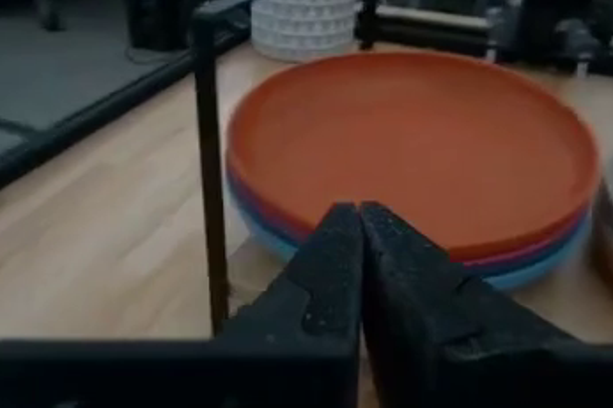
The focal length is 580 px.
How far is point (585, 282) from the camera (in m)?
0.279
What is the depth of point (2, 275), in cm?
32.2
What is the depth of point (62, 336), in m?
0.287
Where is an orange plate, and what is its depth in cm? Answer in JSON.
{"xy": [420, 130], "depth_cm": 34.4}
